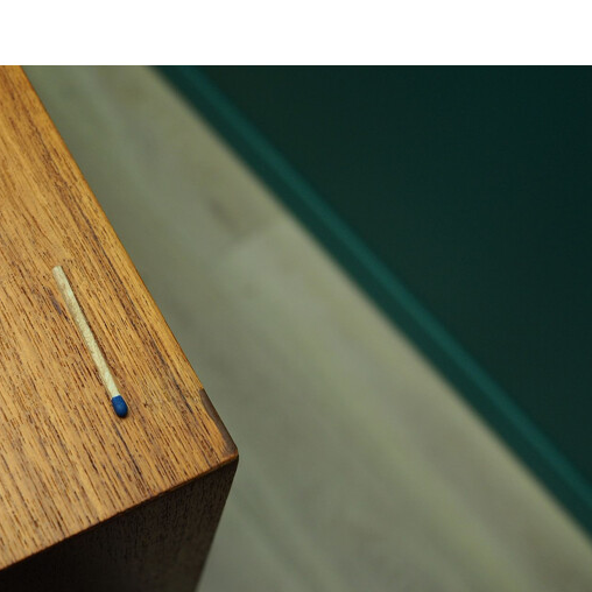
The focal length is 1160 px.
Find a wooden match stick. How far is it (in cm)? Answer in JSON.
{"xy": [90, 342], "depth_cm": 27.4}
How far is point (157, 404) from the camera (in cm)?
26.9
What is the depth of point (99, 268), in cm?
28.3
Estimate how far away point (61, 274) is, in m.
0.281
